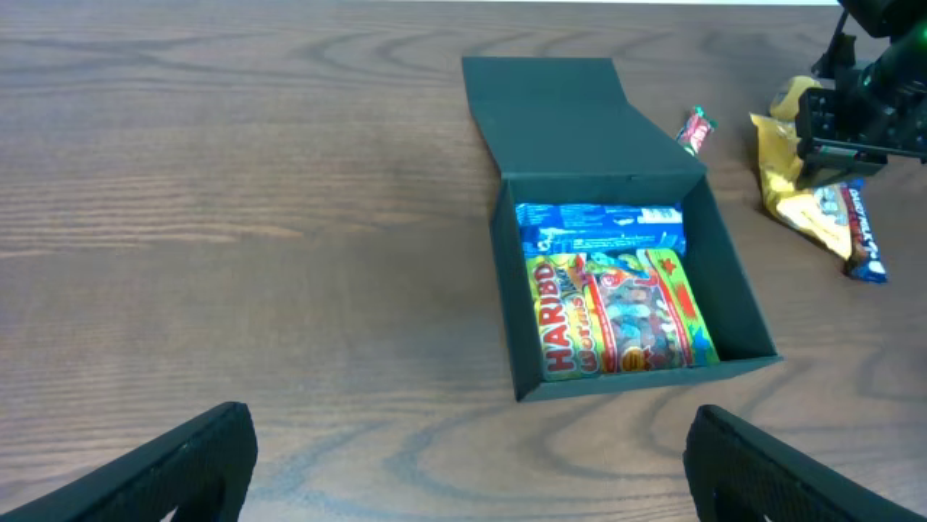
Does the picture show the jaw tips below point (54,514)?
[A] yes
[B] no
B
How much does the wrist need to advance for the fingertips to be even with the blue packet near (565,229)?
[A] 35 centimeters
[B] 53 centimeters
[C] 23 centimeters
A
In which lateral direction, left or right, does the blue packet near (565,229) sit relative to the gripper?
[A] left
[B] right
B
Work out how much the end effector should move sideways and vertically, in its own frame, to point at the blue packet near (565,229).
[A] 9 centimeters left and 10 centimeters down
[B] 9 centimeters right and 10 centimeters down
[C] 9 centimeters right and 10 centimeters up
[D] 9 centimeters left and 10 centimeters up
B
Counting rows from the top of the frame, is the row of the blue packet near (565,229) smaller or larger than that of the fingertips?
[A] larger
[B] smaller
B
